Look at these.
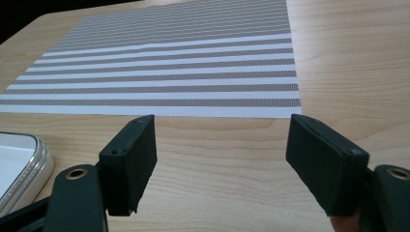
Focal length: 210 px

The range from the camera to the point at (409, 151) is 16.1 cm.
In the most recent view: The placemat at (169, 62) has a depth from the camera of 30.1 cm.
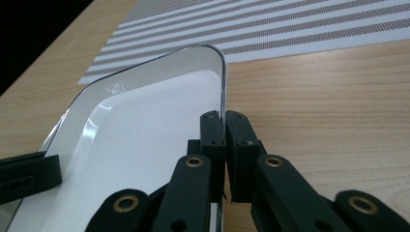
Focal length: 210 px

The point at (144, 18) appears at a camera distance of 35.5 cm.
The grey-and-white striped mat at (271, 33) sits 22.1 cm from the camera.
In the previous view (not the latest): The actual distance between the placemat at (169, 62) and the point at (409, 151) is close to 27.1 cm.
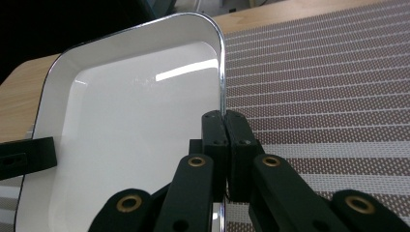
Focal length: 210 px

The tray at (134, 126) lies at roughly 13.1 cm from the camera.
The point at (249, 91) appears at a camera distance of 19.6 cm.
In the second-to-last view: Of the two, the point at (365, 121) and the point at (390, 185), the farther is the point at (365, 121).
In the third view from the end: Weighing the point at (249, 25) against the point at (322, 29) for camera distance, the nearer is the point at (322, 29).
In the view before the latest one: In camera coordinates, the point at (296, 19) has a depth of 22.2 cm.
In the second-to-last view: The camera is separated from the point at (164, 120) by 14.8 cm.
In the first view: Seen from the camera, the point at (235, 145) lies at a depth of 19.5 cm.
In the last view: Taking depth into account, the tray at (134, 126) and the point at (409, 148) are 17.2 cm apart.
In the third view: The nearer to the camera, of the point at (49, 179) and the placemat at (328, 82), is the point at (49, 179).
